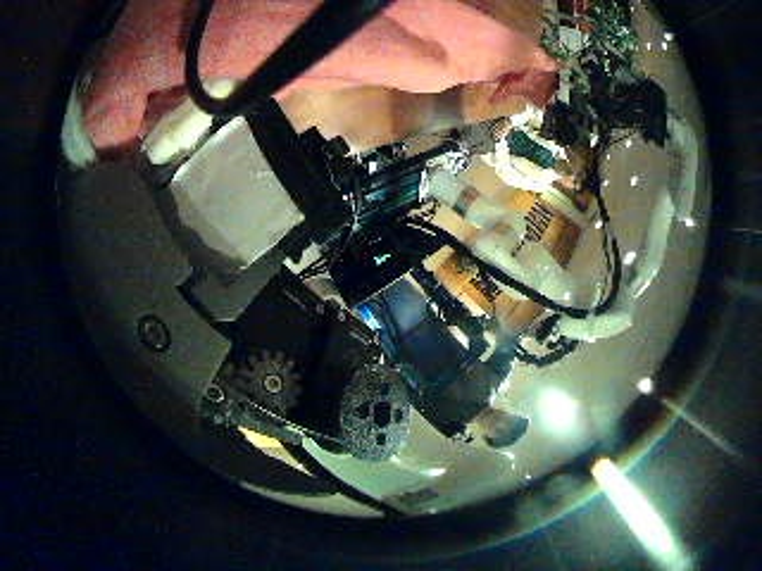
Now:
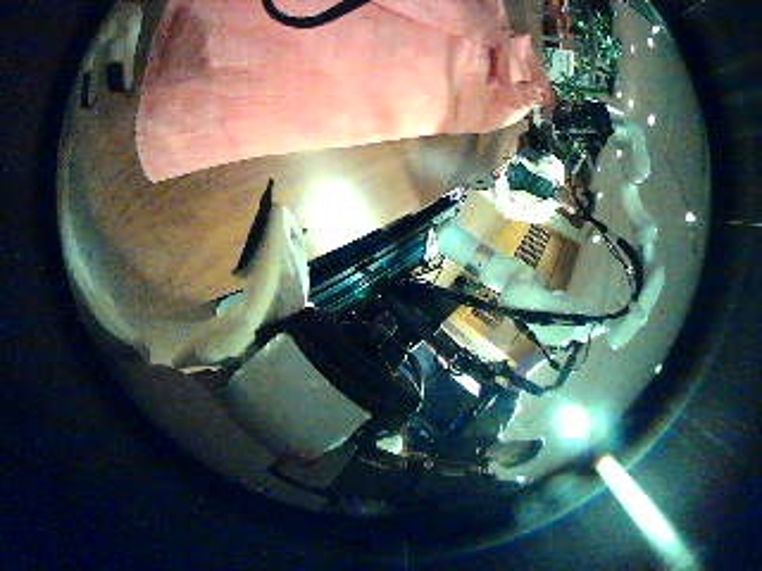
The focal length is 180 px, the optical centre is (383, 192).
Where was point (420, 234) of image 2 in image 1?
[414, 174]
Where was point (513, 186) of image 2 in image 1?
[513, 152]
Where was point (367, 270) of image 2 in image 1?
[363, 200]
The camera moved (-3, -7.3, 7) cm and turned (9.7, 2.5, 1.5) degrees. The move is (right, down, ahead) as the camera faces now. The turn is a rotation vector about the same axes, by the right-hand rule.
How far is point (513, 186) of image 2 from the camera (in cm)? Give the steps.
Same point in image 1: (513, 152)
Lens distortion: too large to triangulate
Depth ~ 101.4 cm
